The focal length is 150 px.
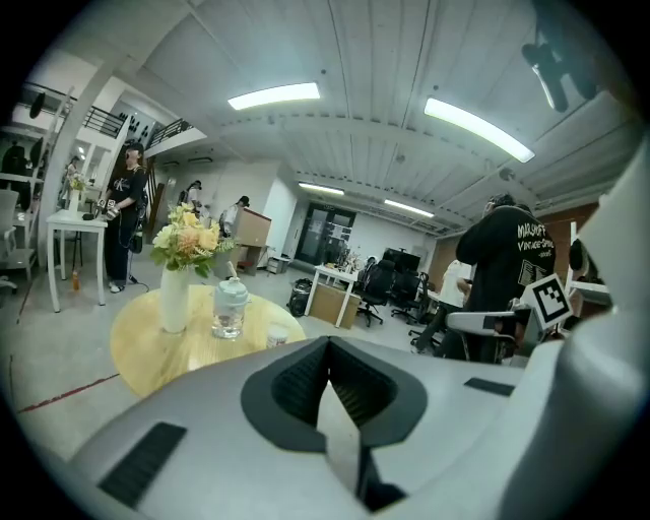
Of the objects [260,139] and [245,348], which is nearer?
[245,348]

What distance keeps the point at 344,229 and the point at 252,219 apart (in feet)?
9.43

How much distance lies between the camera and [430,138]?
143.6 centimetres

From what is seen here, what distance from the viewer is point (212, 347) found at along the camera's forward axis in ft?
1.00

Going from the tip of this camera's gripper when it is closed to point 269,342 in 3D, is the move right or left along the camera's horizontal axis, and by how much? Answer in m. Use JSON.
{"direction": "left", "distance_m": 0.148}

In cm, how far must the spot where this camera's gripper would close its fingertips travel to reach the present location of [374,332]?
247.7

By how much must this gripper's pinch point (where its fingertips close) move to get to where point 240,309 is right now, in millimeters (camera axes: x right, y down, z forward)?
(-232, 74, 256)

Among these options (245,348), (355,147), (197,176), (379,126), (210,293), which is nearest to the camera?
(245,348)

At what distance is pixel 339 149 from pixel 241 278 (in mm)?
3061

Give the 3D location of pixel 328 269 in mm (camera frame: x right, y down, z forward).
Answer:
(55, 124, 2194)

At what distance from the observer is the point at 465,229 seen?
3111 millimetres

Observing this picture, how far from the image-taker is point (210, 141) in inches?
92.06

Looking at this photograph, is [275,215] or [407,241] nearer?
[275,215]

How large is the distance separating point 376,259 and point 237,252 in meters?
2.79

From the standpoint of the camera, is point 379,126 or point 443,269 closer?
point 379,126

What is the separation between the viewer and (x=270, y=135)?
7.673ft

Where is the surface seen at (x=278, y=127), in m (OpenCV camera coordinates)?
(-0.708, -2.066, 1.867)

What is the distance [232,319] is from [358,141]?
9.200 feet

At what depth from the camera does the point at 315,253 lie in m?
4.79

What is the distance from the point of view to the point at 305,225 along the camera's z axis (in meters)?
4.86

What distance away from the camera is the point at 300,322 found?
75.56 inches

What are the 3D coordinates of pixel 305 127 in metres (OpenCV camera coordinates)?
(-0.282, -1.933, 1.789)

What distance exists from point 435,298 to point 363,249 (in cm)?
251.2

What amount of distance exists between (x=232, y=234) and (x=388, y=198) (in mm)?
3264

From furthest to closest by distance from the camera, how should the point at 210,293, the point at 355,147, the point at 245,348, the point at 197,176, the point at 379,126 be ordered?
1. the point at 197,176
2. the point at 355,147
3. the point at 379,126
4. the point at 210,293
5. the point at 245,348

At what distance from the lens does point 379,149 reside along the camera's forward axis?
6.877 feet

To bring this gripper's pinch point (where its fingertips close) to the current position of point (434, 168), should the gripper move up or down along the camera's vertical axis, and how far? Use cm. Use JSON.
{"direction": "up", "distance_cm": 157.5}
